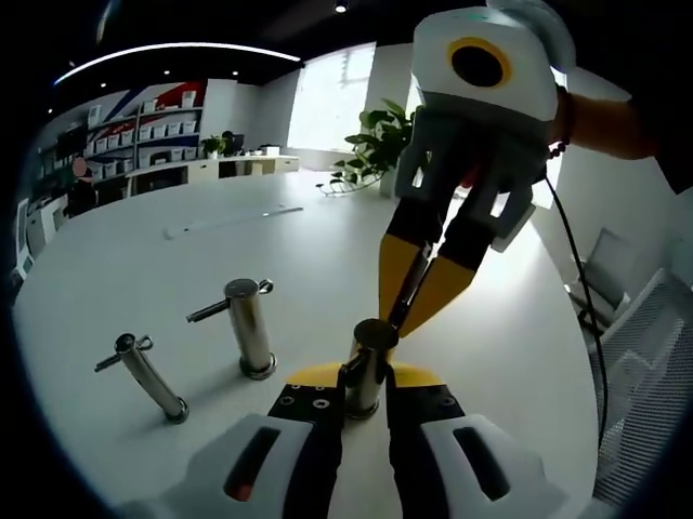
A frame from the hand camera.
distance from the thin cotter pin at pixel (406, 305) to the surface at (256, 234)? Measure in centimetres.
29.0 cm
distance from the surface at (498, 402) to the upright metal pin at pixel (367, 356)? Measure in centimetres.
12.3 cm
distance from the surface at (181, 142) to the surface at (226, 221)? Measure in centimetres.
482.9 cm
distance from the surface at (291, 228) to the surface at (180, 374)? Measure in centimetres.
29.3 cm
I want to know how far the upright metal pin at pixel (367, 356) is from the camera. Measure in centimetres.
9.1 cm
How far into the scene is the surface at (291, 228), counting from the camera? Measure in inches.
14.4 in
